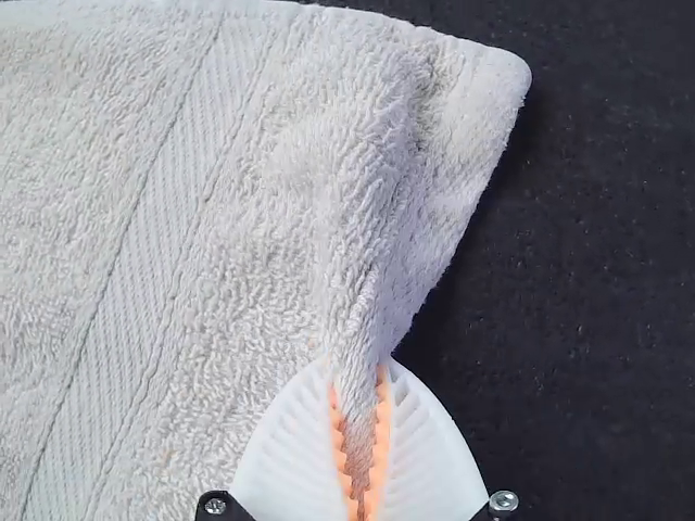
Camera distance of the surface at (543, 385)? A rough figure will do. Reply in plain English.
The range from the camera to the surface at (543, 385) is 0.12 m.
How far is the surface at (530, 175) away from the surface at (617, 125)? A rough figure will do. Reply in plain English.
In the real scene, the surface at (530, 175) and the surface at (617, 125) are separated by 0.03 m, point to point.
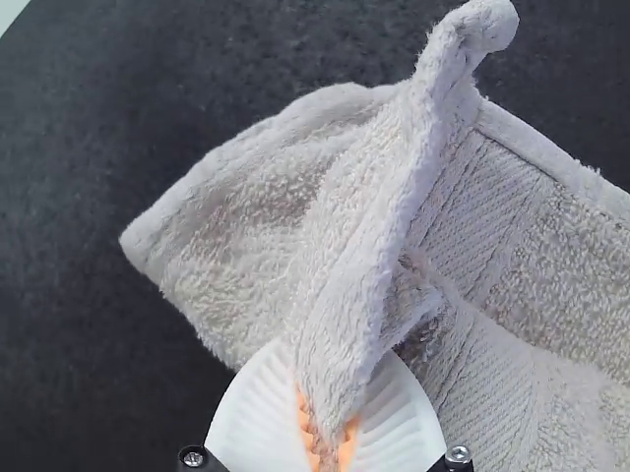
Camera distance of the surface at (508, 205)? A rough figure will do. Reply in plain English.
The range from the camera to the surface at (508, 205) is 0.16 m.
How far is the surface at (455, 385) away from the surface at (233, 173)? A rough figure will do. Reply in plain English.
In the real scene, the surface at (455, 385) and the surface at (233, 173) are separated by 0.09 m, point to point.
